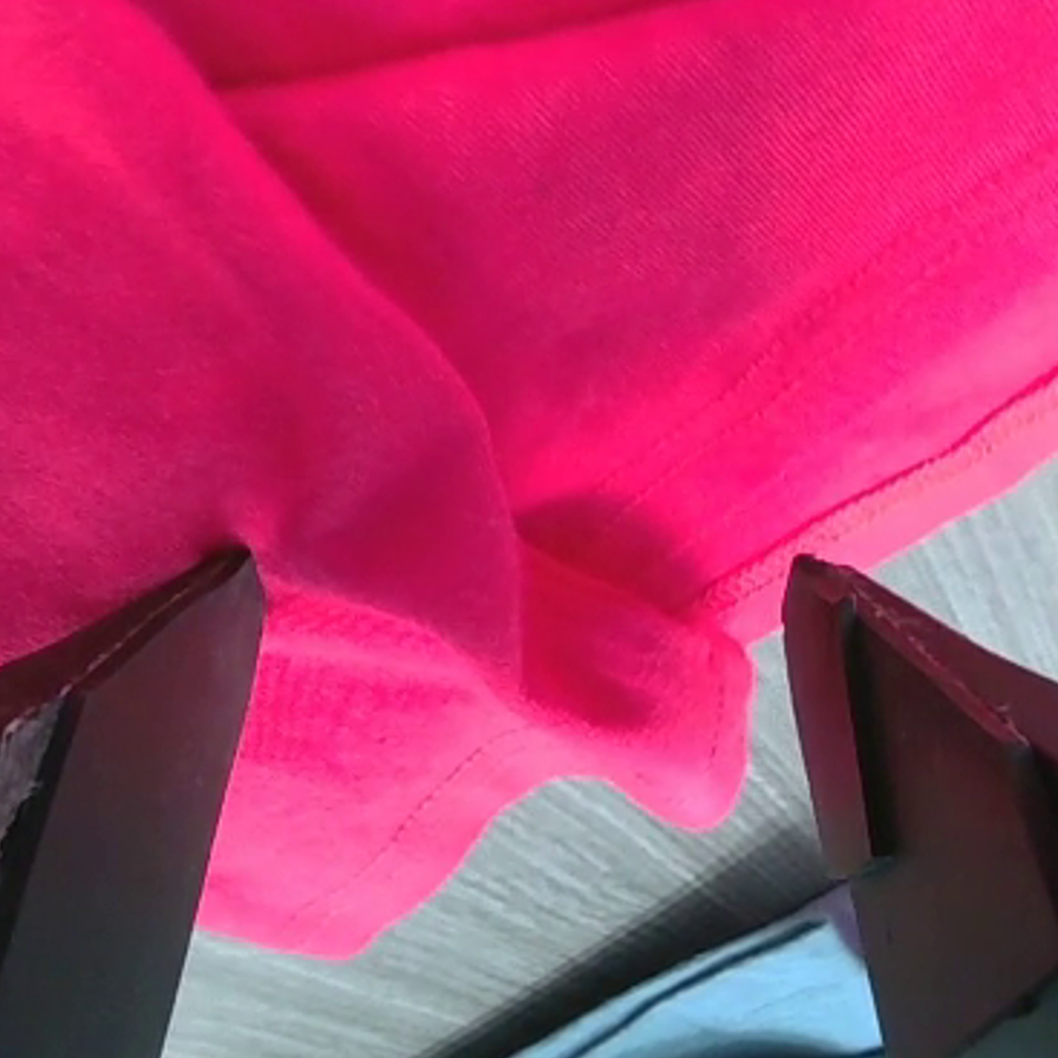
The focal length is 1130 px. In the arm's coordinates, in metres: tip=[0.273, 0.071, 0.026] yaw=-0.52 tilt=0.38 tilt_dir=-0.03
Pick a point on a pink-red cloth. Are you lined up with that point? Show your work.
Pink-red cloth: at (537, 194)
Going straight down, the gripper lands at: (512, 572)
Error right in the image ≈ 0.006 m
Error up in the image ≈ 0.050 m
Image right, in the arm's axes = (cos(yaw), sin(yaw)) = (cos(-0.52), sin(-0.52)) = (0.868, -0.497)
Image up, in the arm's axes = (-sin(yaw), cos(yaw)) = (0.497, 0.868)
Move = error right × image right + error up × image up = 0.006 × (0.868, -0.497) + 0.050 × (0.497, 0.868) = (0.030, 0.040) m
New position = tip + move = (0.273, 0.071) + (0.030, 0.040) = (0.303, 0.111) m
Distance to move = √(0.030² + 0.040²) = 0.050 m
Lined up (within 0.02 m)? 0.050 ≥ 0.02, so no
